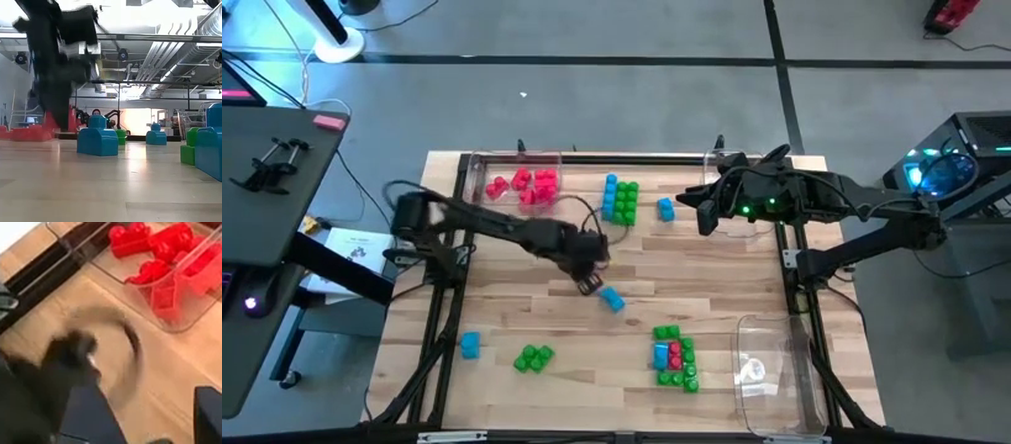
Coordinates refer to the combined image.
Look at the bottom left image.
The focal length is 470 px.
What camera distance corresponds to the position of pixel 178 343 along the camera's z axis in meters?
0.576

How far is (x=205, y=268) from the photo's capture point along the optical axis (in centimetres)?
54.5

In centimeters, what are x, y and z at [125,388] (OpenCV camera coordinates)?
(1.9, 6.7, 56.6)

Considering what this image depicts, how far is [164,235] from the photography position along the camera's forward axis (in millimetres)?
667

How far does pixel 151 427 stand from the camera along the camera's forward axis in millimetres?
519

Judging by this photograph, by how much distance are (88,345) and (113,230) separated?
30.5 centimetres

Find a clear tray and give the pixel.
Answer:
(193,250)

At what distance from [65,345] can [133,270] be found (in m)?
0.269

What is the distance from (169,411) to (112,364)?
11.2cm

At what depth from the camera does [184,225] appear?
662mm

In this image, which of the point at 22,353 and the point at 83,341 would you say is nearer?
the point at 83,341

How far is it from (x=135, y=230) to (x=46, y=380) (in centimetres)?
37.3

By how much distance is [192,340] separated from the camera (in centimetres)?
56.9

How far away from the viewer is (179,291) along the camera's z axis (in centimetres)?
53.7

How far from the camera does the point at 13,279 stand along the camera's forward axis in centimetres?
77.1

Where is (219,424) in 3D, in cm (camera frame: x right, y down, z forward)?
(2.0, 1.7, 8.3)
